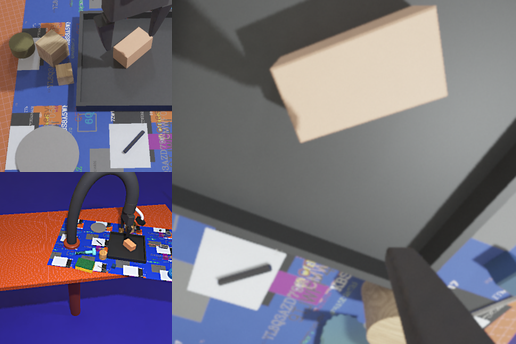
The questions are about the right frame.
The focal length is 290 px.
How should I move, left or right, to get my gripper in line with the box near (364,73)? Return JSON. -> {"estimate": "right"}
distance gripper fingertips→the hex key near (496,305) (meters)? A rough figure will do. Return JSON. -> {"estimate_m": 0.22}
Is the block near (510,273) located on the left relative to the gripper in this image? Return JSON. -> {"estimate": false}
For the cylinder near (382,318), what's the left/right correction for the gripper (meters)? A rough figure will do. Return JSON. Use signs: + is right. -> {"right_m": 0.06}
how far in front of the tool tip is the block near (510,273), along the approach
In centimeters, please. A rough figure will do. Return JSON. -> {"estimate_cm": 7}
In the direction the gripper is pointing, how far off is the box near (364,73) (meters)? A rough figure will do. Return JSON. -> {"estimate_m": 0.06}
